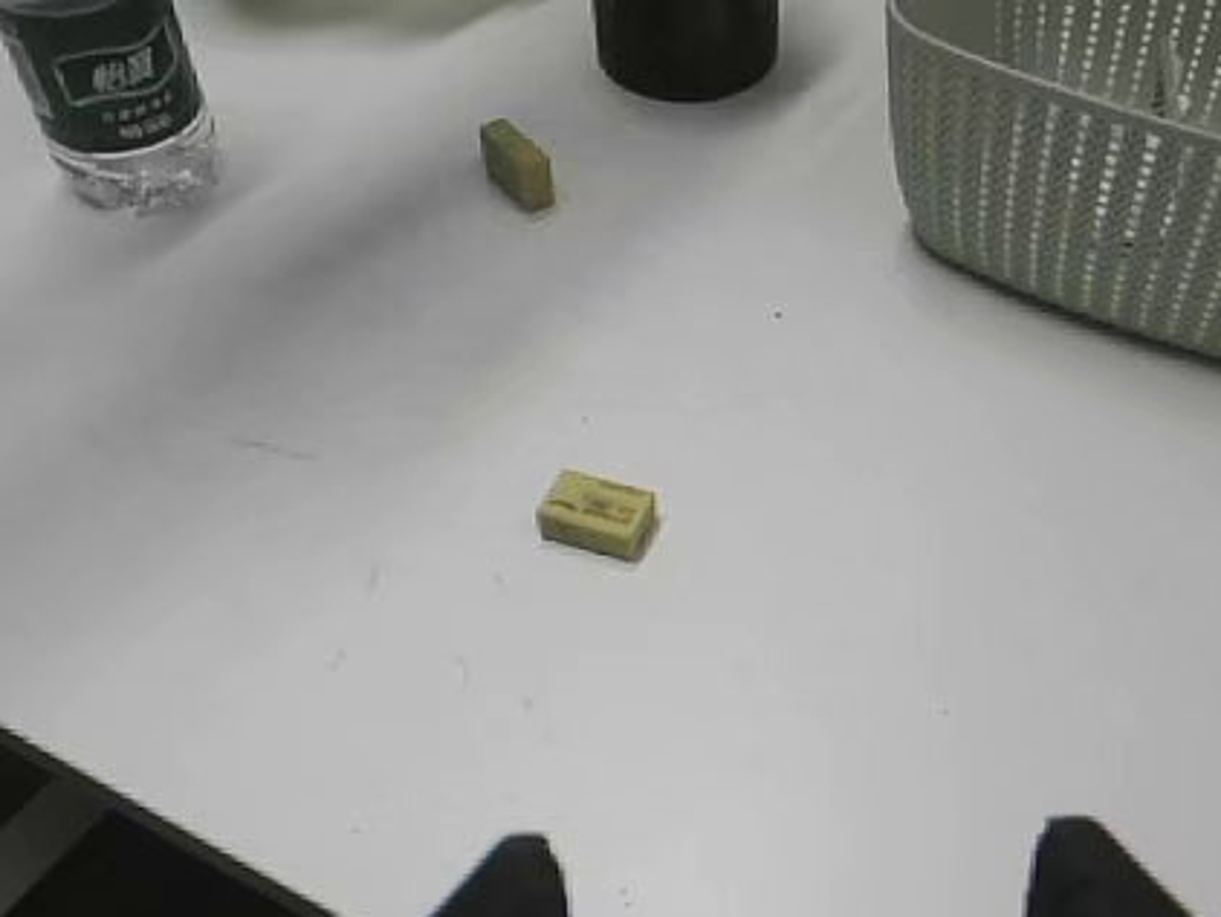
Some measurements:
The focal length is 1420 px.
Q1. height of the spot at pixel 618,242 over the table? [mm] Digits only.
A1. 0

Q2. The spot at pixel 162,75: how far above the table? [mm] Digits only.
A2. 50

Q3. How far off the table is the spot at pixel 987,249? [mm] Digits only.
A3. 18

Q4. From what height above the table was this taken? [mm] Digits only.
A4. 334

